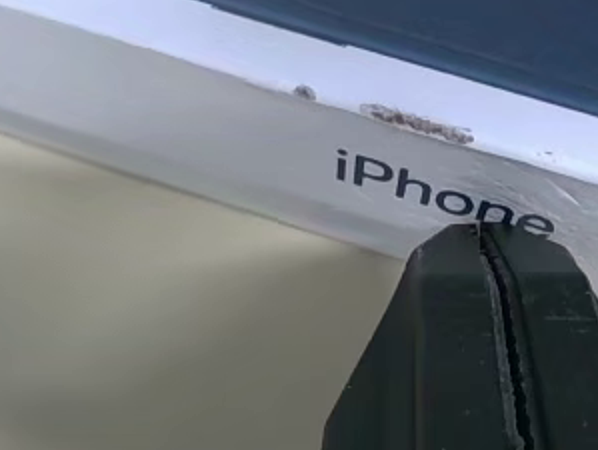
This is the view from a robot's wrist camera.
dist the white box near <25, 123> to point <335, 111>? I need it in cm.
6.2 cm
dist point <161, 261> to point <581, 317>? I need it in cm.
7.4 cm
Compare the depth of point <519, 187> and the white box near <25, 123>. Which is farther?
the white box near <25, 123>
